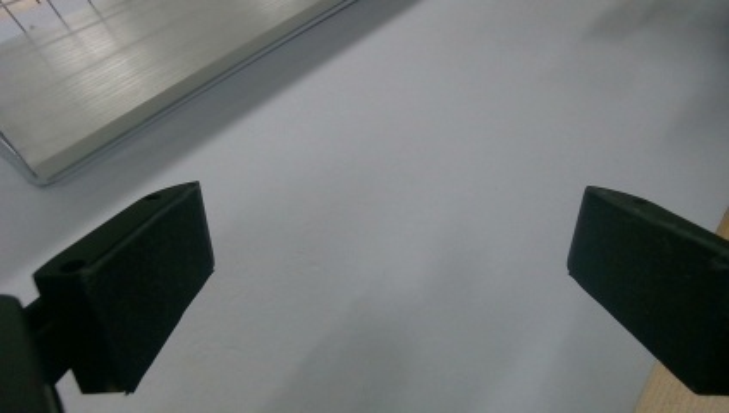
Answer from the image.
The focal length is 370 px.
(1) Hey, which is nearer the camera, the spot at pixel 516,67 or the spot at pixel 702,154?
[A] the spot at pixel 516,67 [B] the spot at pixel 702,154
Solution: [B]
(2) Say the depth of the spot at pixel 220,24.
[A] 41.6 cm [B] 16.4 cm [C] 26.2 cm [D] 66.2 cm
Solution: [C]
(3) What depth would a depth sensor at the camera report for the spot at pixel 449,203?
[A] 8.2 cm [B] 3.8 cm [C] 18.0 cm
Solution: [C]
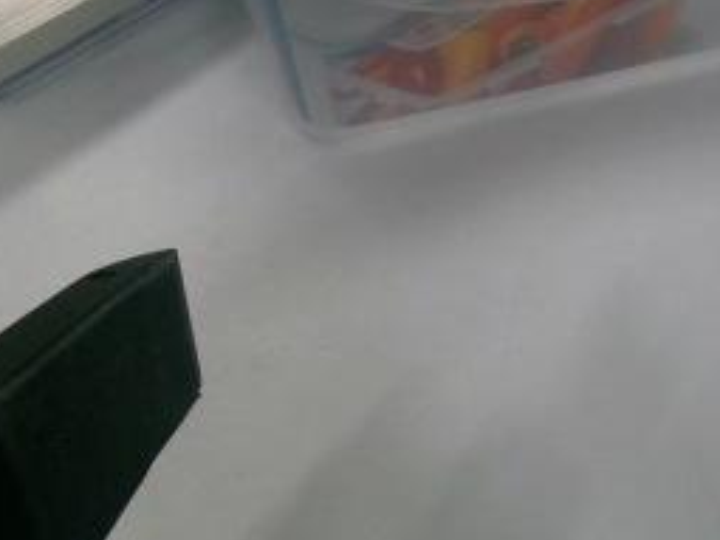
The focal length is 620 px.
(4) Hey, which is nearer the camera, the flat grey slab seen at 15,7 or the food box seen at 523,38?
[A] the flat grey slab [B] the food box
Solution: [B]
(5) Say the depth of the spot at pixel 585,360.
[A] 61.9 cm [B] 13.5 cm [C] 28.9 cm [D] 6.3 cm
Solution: [B]
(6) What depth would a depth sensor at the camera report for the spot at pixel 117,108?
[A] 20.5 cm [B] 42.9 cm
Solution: [A]
